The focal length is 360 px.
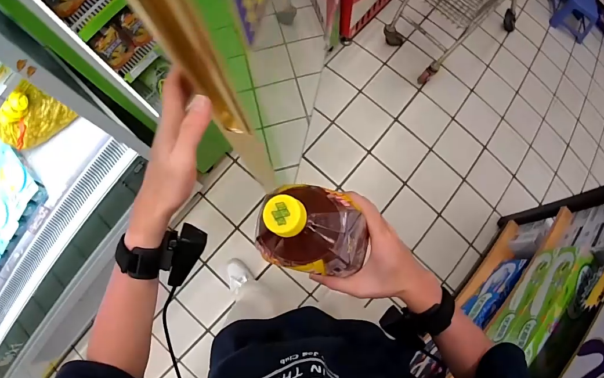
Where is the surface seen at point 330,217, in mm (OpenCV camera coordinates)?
(24, 23, 299)

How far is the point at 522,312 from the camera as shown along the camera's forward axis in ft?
2.675

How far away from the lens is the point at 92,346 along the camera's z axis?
32.0 cm

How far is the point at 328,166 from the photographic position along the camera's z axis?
1.536m

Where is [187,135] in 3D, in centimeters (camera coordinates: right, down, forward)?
(-9.5, -4.5, 28.8)

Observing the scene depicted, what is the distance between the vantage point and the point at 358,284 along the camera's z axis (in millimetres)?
385

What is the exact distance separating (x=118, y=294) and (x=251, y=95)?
4.299 feet

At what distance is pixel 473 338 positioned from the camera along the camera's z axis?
38.2cm

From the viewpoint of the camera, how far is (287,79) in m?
1.593

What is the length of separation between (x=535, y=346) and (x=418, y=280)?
627 millimetres

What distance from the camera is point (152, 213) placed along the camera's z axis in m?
0.303

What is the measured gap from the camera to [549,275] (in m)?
0.812

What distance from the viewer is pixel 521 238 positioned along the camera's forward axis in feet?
4.068

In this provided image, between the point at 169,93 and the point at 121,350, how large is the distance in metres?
0.274

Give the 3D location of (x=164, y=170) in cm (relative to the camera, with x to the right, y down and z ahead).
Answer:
(-11.8, -1.7, 29.3)
